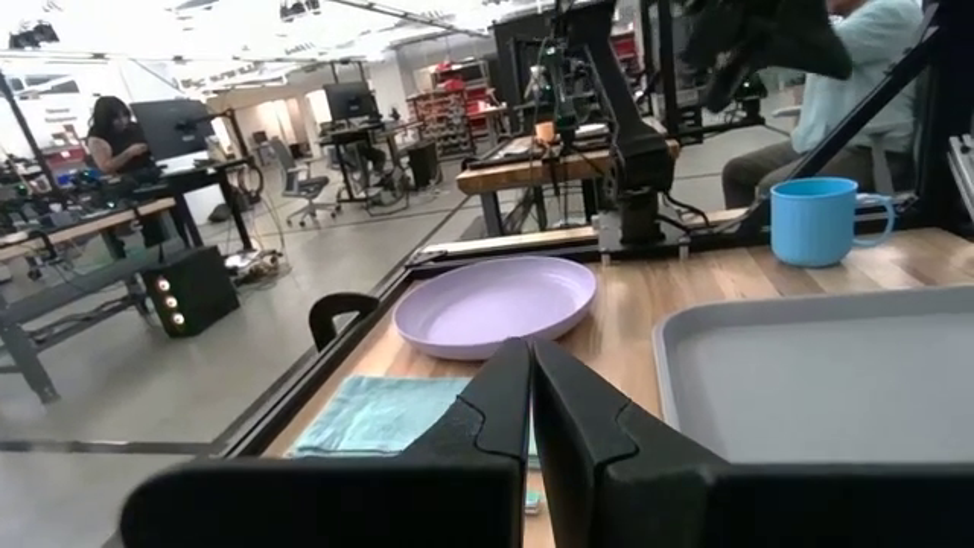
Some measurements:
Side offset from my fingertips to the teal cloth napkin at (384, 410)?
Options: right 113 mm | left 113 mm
left 113 mm
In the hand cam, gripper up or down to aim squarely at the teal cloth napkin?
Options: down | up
down
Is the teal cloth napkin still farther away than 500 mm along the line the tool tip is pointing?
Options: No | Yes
No
